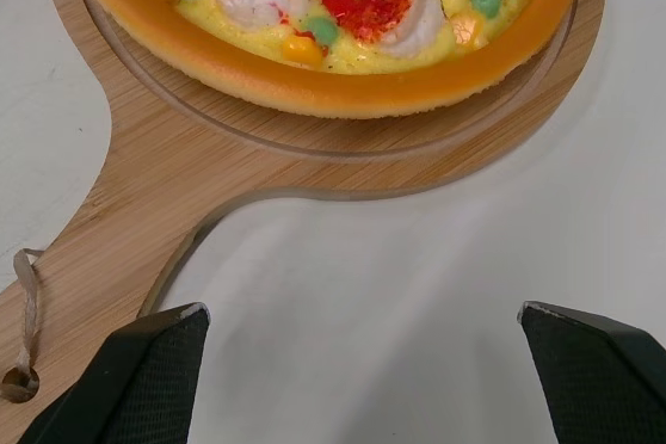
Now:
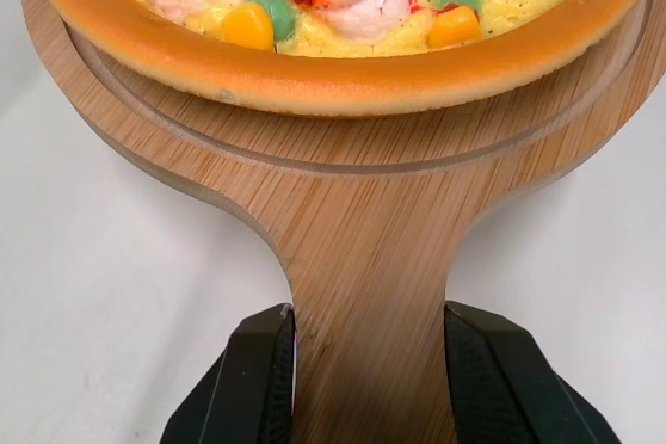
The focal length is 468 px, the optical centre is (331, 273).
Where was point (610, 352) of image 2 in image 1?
[548, 216]
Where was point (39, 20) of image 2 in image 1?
out of view
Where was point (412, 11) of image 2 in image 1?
moved
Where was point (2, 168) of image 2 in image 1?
out of view
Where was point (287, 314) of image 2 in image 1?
on the gripper
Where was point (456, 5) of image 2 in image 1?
moved
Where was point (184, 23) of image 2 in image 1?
out of view
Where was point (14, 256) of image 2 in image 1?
out of view
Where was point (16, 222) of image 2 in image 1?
out of view
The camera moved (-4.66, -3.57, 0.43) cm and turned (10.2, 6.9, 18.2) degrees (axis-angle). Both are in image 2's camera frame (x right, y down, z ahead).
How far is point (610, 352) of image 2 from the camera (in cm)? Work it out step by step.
Match in image 1: (548, 216)
Lens distortion: small
Corrected for the turn = (548, 216) rotated by (-10.2, -6.9, -18.2) degrees = (467, 247)
Parallax in x = 467 − 610 = -143 px
Pixels from centre = 467 − 331 = 136 px
Depth = (focal length × move right − pixels from centre × move ahead) ÷ parallax = (468 × (-4.66) − 136 × 0.43) ÷ (-143) = (-2180.88 − 58.48) ÷ (-143) = -2239.36 ÷ (-143) = 15.7 cm
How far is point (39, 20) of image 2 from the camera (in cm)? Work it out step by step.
Match in image 1: out of view, so can't triangulate
Estimated depth ≈ 12.2 cm
